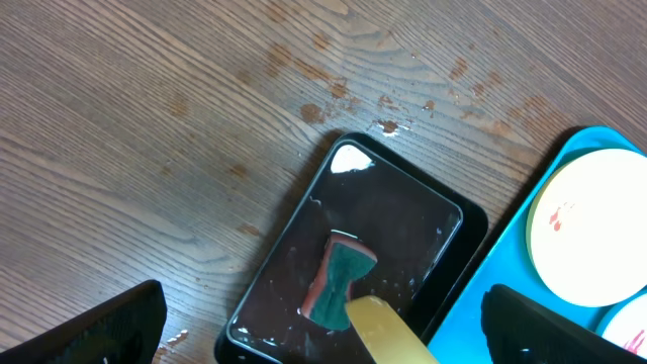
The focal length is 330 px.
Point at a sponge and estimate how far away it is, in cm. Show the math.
Location: (349, 261)
Opposite edges: (322, 326), (357, 239)
Apparent size = sqrt((357 - 322)^2 + (326 - 239)^2) = 94 px
Real size: about 9.8 cm
Distance from the camera = focal length * real size / apparent size = 330 * 9.8 / 94 = 34.4 cm
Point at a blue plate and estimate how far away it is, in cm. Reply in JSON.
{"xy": [459, 344], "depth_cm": 39.5}
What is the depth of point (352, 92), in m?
0.342
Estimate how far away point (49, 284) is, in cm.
32.8
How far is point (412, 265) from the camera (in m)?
0.372
